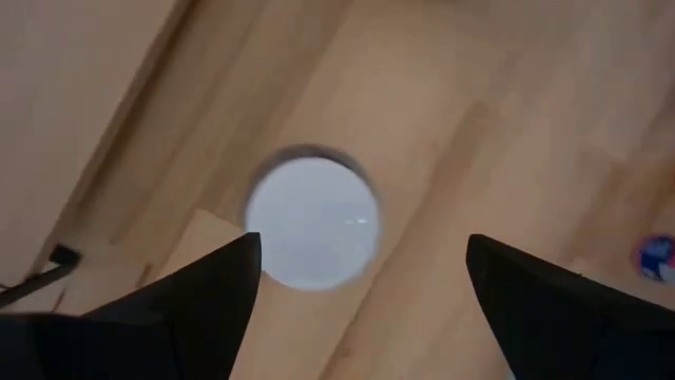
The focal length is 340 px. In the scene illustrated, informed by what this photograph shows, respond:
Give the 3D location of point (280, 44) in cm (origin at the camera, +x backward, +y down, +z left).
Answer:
(-22.6, -9.8, 4.0)

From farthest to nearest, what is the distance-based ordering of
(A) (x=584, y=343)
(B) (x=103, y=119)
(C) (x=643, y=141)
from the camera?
(C) (x=643, y=141), (B) (x=103, y=119), (A) (x=584, y=343)

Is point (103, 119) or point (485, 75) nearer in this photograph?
point (103, 119)

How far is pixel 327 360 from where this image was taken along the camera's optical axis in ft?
0.83

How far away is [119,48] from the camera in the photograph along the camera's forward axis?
0.17m

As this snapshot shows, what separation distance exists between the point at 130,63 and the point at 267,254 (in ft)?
0.41

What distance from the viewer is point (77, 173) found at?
6.98 inches

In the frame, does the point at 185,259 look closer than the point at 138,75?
No

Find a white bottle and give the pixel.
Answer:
[313,223]

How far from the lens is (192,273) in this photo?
0.246 feet

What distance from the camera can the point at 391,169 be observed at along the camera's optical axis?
0.801 feet

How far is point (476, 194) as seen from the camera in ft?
0.83

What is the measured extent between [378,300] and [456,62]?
181mm

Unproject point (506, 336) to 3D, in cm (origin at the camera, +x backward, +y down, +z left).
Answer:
(-8.9, 3.7, -4.4)

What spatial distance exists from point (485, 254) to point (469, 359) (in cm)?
21.5

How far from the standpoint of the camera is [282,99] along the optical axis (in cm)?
22.9

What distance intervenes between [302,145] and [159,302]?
0.18 metres

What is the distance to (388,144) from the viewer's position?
0.794ft
